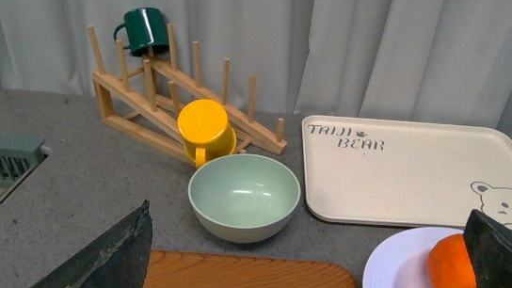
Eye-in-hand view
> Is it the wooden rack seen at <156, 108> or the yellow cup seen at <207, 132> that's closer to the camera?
The yellow cup, it seems.
